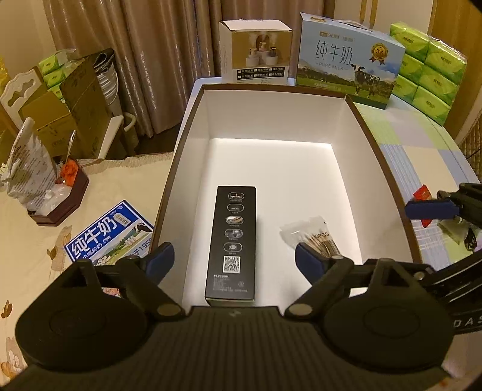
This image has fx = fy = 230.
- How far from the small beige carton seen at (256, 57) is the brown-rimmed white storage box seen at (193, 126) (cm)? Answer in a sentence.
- A string stretched from the brown-rimmed white storage box seen at (193, 126) to the small beige carton seen at (256, 57) would measure 24.0 cm.
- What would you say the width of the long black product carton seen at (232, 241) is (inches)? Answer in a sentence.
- To grasp the long black product carton seen at (232, 241), the gripper must open about 1.7 in.
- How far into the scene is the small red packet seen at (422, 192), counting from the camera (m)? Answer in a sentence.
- The small red packet seen at (422, 192) appears at a camera distance of 0.297 m.
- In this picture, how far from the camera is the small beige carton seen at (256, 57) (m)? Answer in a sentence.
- The range from the camera to the small beige carton seen at (256, 57) is 0.402 m.
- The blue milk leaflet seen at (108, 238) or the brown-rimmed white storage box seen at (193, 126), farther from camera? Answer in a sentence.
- In this photo, of the blue milk leaflet seen at (108, 238) and the brown-rimmed white storage box seen at (193, 126), the more distant one is the blue milk leaflet.
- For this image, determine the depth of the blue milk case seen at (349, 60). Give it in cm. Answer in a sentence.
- Relative to the camera, the blue milk case seen at (349, 60) sits at a depth of 42.2 cm.
